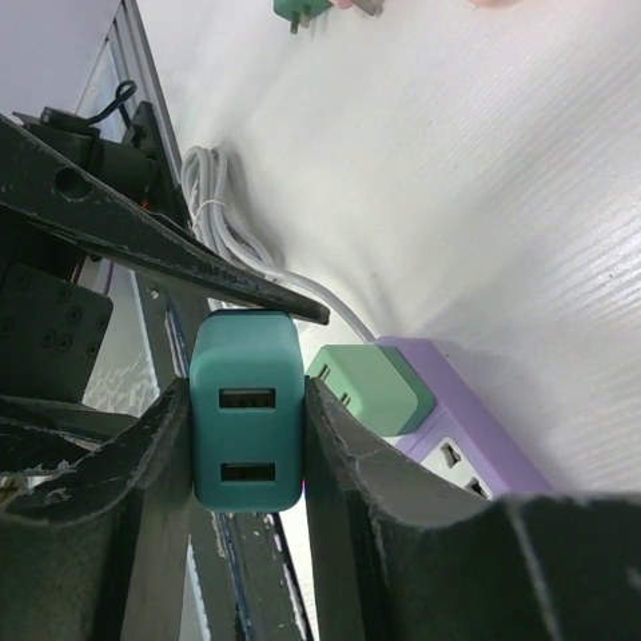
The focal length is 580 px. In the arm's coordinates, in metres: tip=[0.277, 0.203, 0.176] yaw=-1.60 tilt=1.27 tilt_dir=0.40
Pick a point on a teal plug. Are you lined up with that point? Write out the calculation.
Teal plug: at (246, 366)
Where the gripper would land if lowered vertically: (564, 401)
Offset right in the image ≈ 0.020 m (as if seen from straight overhead; perspective puts the point's pixel left of the landing spot)
Offset up in the image ≈ 0.003 m
Image right, in the arm's axes = (cos(yaw), sin(yaw)) = (cos(-1.60), sin(-1.60)) = (-0.029, -1.000)
Image up, in the arm's axes = (-sin(yaw), cos(yaw)) = (1.000, -0.029)
Move = offset right × image right + offset up × image up = 0.020 × (-0.029, -1.000) + 0.003 × (1.000, -0.029) = (0.002, -0.020) m
Goal = tip + move = (0.277, 0.203) + (0.002, -0.020) = (0.279, 0.183) m
Distance to move = √(0.002² + (-0.020)²) = 0.02010 m
Lined up (within 0.02 m)? 0.02010 ≥ 0.02, so no
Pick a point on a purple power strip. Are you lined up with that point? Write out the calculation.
Purple power strip: at (458, 419)
Where the gripper would land if lowered vertically: (564, 401)
Offset right in the image ≈ -0.034 m
Offset up in the image ≈ -0.008 m
Image right, in the arm's axes = (cos(yaw), sin(yaw)) = (cos(-1.60), sin(-1.60)) = (-0.029, -1.000)
Image up, in the arm's axes = (-sin(yaw), cos(yaw)) = (1.000, -0.029)
Move = offset right × image right + offset up × image up = -0.034 × (-0.029, -1.000) + (-0.008) × (1.000, -0.029) = (-0.007, 0.034) m
Goal = tip + move = (0.277, 0.203) + (-0.007, 0.034) = (0.270, 0.237) m
Distance to move = √((-0.007)² + 0.034²) = 0.035 m
Lined up (within 0.02 m)? 0.035 ≥ 0.02, so no
